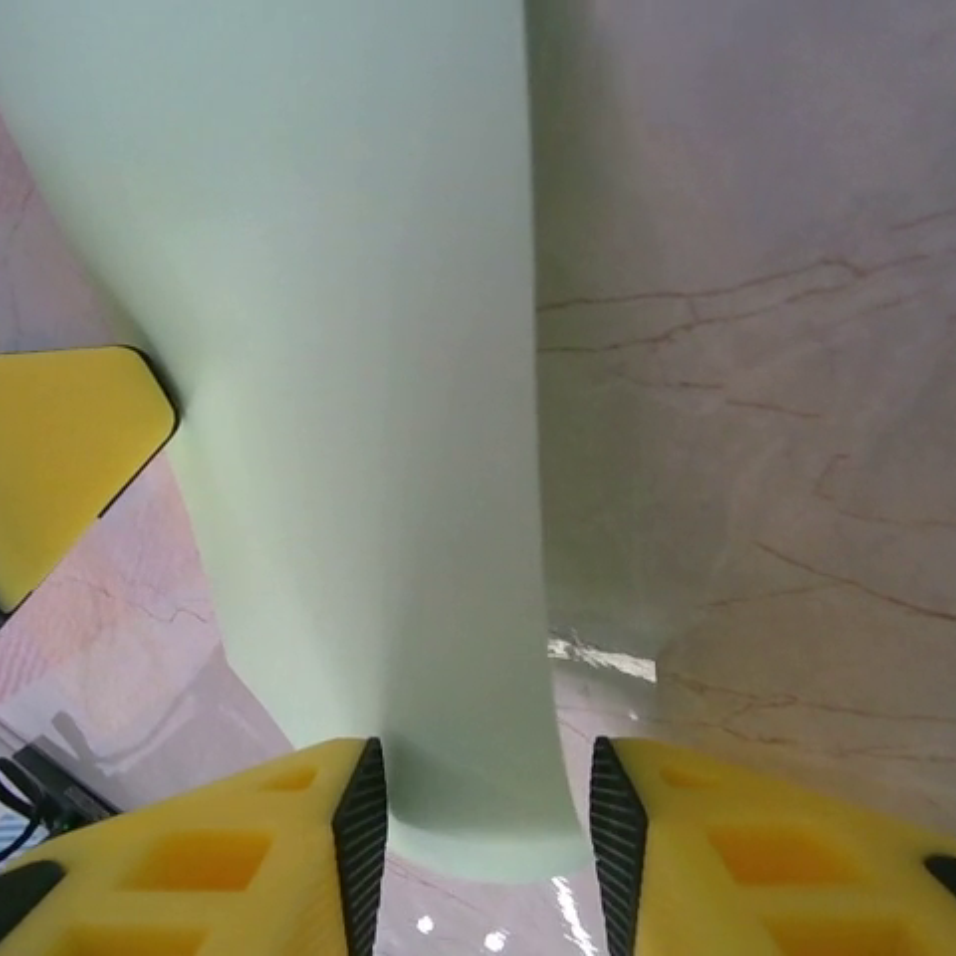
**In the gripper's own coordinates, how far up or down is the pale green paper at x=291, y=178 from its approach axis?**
64 mm up.

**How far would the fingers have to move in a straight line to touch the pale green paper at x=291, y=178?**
72 mm.

